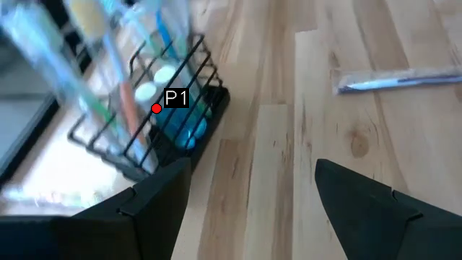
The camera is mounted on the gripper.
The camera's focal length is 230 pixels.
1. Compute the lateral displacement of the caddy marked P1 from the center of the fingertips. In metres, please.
left: 0.081 metres
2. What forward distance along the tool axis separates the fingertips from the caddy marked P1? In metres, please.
about 0.115 metres
